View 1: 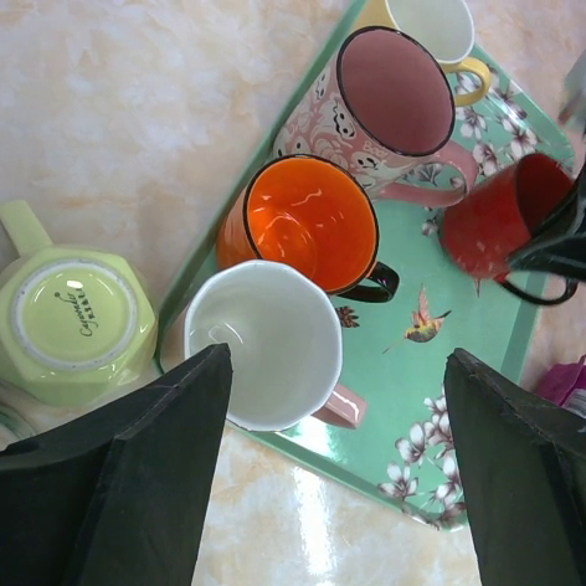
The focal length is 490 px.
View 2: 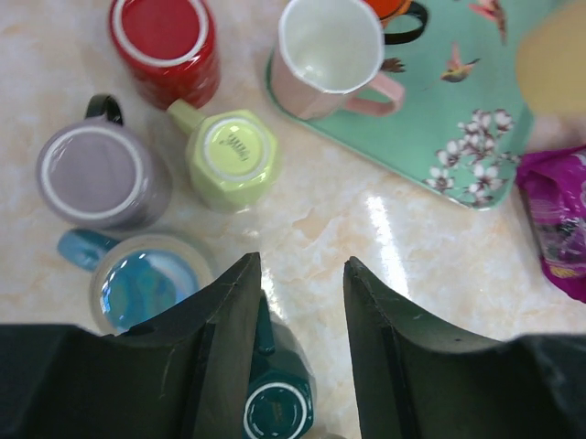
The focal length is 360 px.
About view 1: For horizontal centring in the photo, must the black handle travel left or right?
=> Left
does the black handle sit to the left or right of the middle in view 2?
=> Left
